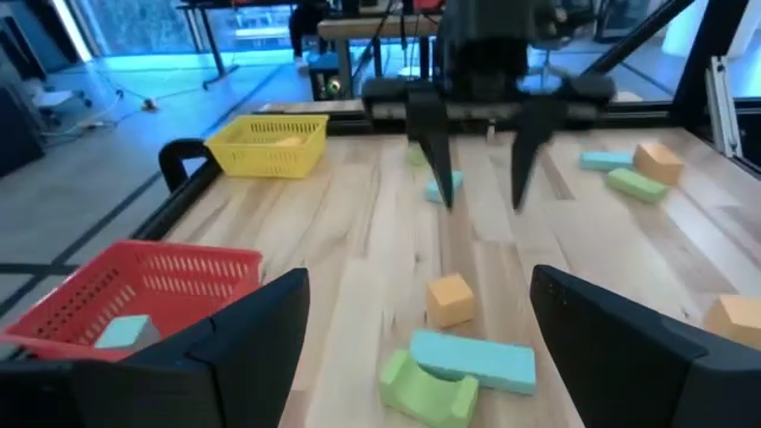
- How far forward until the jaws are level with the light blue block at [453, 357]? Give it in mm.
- Roughly 133 millimeters.
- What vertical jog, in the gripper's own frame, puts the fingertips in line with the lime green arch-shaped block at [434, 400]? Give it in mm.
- Move 153 millimeters down.
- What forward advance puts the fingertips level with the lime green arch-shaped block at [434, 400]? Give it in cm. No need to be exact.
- Roughly 11 centimeters.
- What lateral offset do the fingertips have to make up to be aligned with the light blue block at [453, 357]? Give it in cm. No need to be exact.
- Right by 4 centimeters.
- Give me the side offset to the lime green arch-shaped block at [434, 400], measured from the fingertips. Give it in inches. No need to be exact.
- Right by 1 inch.
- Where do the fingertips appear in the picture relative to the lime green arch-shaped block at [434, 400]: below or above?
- The fingertips appear above the lime green arch-shaped block at [434, 400] in the picture.
